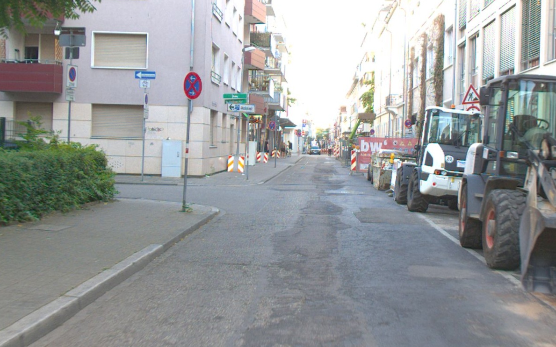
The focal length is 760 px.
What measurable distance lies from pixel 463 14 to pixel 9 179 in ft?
95.0

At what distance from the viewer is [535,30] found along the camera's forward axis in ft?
79.9

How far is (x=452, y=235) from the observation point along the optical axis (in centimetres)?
1245

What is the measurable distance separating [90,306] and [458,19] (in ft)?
110

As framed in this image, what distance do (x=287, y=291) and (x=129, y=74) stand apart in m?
24.4

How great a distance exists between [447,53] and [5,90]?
2380 centimetres

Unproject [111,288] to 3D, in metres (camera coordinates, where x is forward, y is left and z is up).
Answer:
(7.95, 1.73, -1.14)

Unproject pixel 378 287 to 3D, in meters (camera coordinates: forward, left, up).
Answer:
(7.81, -1.03, -1.12)

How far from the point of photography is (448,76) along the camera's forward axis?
40.7m

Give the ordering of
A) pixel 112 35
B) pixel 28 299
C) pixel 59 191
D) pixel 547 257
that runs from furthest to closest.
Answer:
1. pixel 112 35
2. pixel 59 191
3. pixel 547 257
4. pixel 28 299

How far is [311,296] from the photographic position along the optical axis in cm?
742

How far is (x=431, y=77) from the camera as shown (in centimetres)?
4266

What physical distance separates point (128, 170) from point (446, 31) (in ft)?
67.8

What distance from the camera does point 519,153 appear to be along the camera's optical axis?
36.0 feet

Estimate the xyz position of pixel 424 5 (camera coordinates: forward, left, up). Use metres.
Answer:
(52.97, -10.37, 11.33)

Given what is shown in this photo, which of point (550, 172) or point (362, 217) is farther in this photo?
point (362, 217)

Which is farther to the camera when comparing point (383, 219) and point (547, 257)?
point (383, 219)

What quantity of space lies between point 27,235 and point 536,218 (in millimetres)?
6814

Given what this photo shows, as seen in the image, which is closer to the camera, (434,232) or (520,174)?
(520,174)

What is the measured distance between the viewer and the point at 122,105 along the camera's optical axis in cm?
3099

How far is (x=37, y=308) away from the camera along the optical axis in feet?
21.4

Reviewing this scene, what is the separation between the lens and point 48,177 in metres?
13.8

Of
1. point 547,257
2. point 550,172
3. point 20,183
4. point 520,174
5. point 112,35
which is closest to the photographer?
point 547,257
